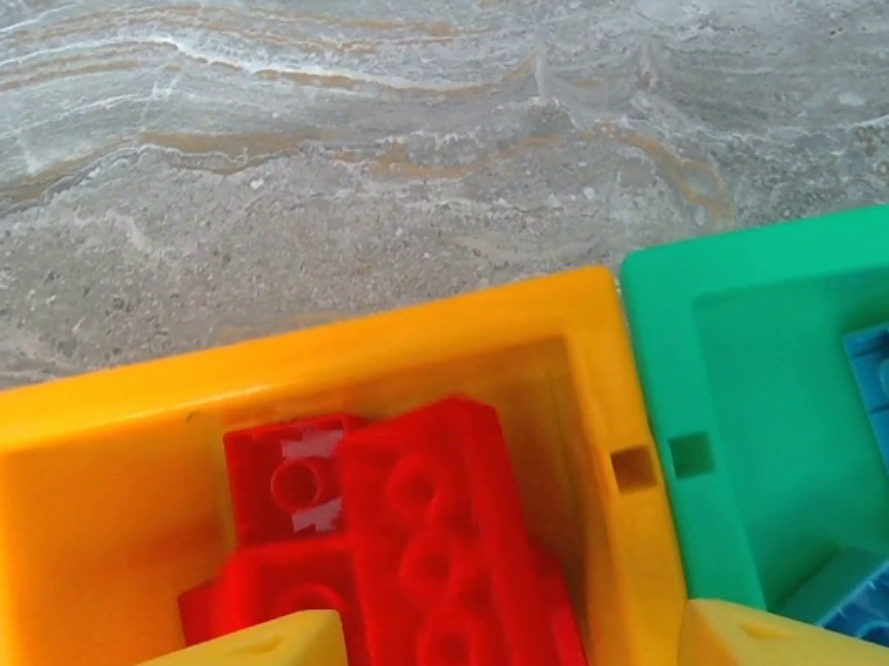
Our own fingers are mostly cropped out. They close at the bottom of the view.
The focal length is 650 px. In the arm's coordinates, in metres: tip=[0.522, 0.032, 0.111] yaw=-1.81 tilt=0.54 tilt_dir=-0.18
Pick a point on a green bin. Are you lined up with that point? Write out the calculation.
Green bin: at (801, 241)
Where the gripper would land: (518, 574)
Error right in the image ≈ 0.049 m
Error up in the image ≈ 0.060 m
Image right, in the arm's axes = (cos(yaw), sin(yaw)) = (cos(-1.81), sin(-1.81)) = (-0.237, -0.972)
Image up, in the arm's axes = (-sin(yaw), cos(yaw)) = (0.972, -0.237)
Move = error right * image right + error up * image up = 0.049 * (-0.237, -0.972) + 0.060 * (0.972, -0.237) = (0.047, -0.062) m
Goal = tip + move = (0.522, 0.032) + (0.047, -0.062) = (0.569, -0.030) m
Distance to move = sqrt(0.047^2 + (-0.062)^2) = 0.078 m
Lined up (within 0.02 m)? 0.078 >= 0.02, so no
